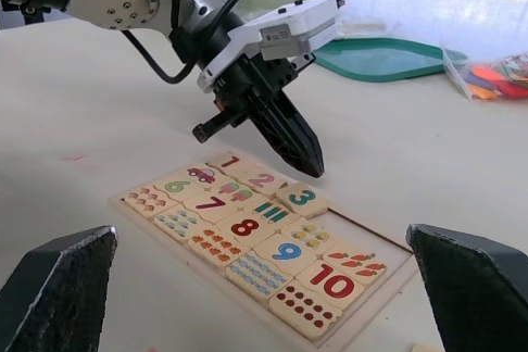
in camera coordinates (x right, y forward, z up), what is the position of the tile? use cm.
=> (6.0, 26.7, -3.8)
